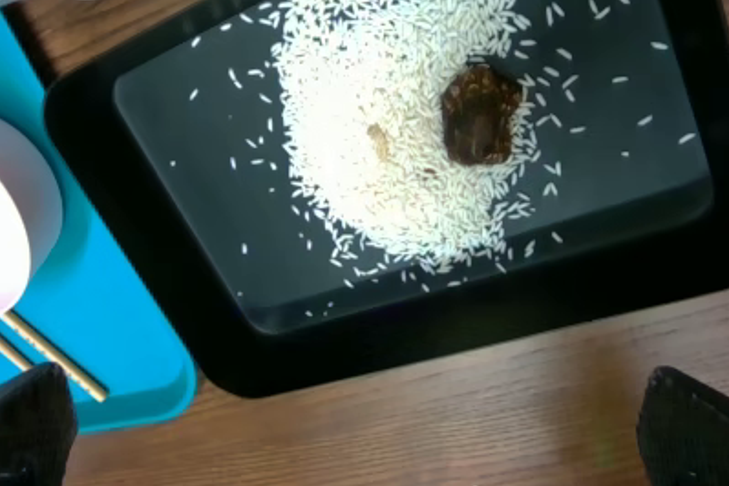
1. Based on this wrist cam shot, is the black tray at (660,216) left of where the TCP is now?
No
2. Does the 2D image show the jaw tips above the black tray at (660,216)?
No
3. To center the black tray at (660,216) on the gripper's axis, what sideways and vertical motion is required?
Right 14 centimetres and down 5 centimetres
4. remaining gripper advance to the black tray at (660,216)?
Around 16 centimetres
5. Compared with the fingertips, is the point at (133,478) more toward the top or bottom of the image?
Bottom
